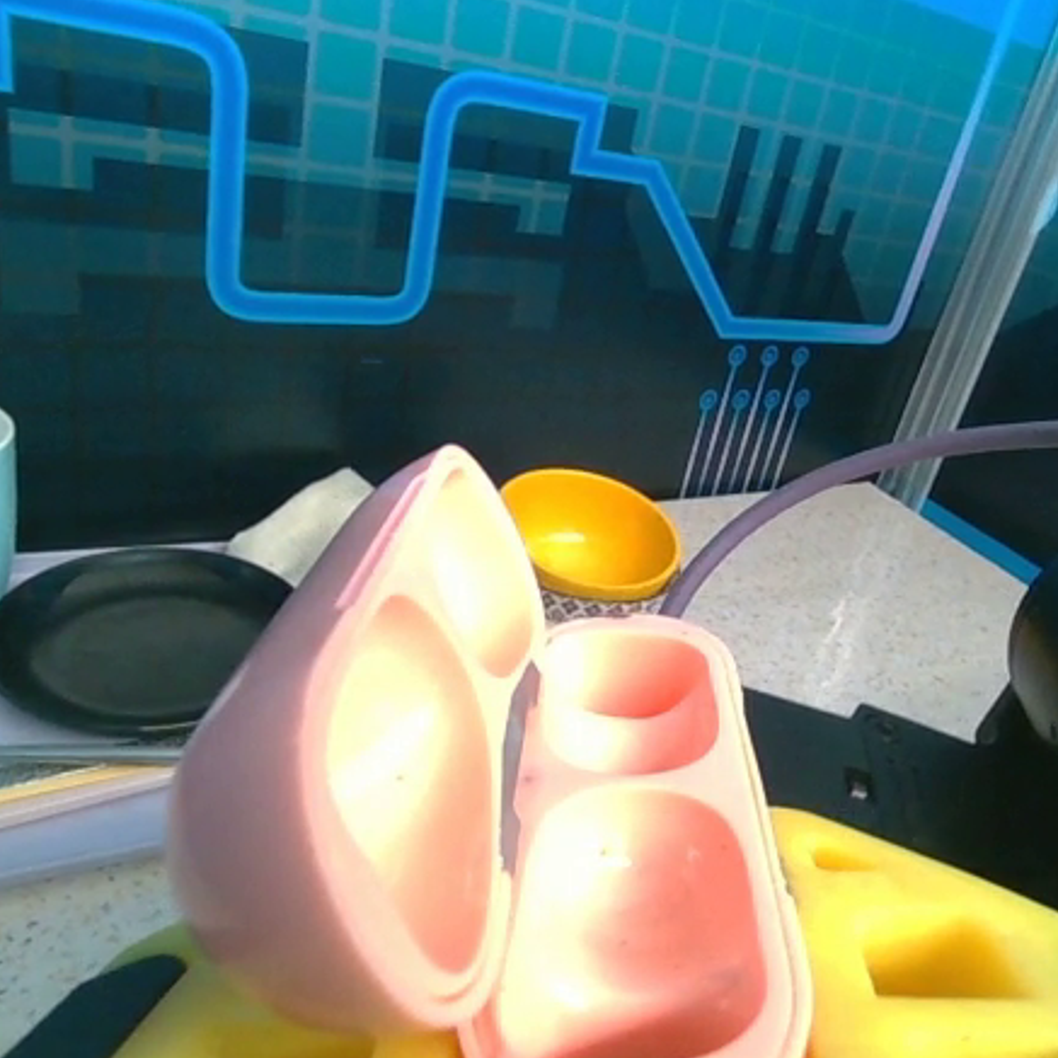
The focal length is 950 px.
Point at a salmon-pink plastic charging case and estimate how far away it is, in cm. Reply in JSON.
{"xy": [463, 819], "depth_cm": 6.5}
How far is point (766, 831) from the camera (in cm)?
6.9
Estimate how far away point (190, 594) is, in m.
0.50
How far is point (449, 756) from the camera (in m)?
0.07
